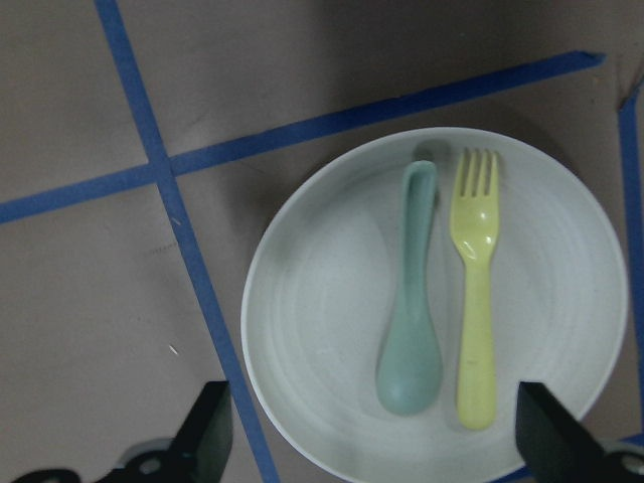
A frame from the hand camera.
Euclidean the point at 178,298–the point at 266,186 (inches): 3
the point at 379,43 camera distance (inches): 9
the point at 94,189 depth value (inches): 10
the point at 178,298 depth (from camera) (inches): 10
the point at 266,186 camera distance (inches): 10
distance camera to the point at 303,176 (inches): 10
